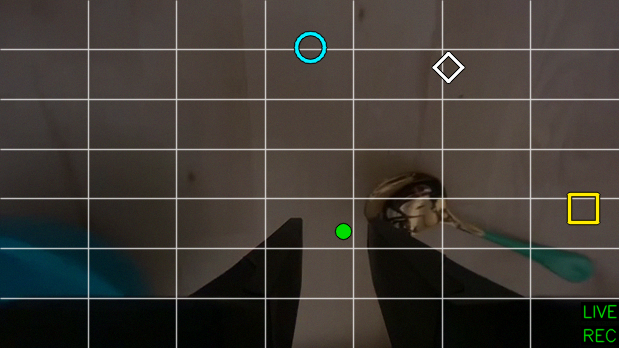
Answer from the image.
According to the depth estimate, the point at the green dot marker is 7.5 in from the camera.
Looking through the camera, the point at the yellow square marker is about 8.5 in away.
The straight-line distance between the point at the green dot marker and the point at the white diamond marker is 4.3 in.
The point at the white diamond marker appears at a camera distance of 6.4 in.
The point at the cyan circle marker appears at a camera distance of 5.9 in.
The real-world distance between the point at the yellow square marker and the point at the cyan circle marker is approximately 8.6 in.
